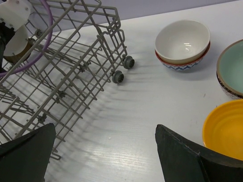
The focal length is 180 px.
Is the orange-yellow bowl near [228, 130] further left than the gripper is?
no

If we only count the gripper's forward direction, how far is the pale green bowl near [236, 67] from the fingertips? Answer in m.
Still 0.194 meters.

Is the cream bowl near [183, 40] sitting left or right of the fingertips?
Right, no doubt.

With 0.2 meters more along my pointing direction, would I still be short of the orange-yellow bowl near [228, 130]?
no

